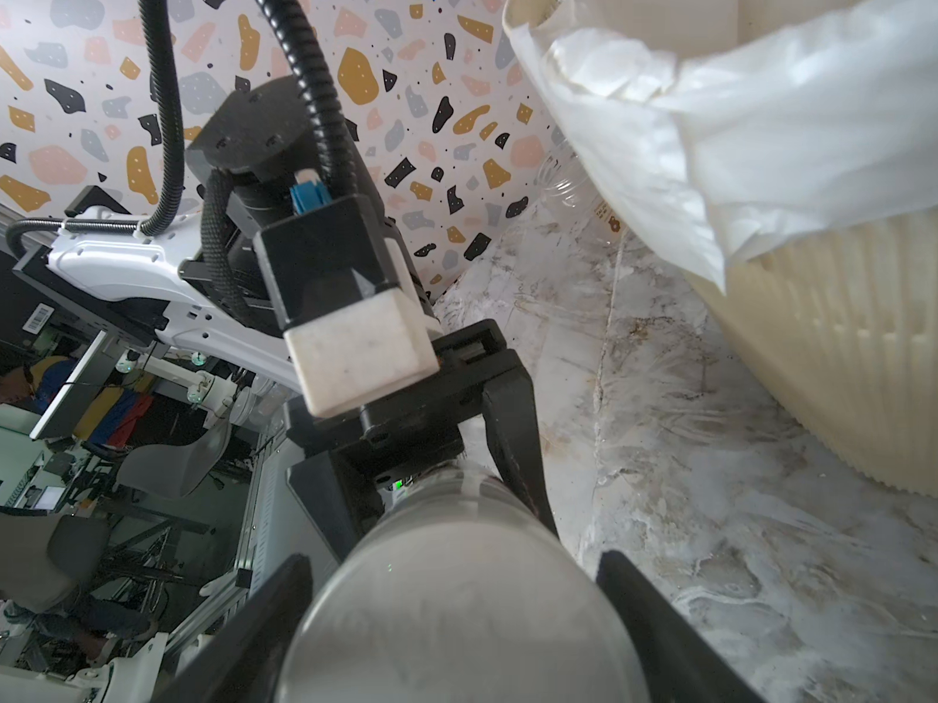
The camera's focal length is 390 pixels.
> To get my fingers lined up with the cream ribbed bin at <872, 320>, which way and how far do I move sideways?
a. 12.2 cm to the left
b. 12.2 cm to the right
b.
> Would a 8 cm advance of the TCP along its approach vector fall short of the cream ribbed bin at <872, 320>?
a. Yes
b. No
b.
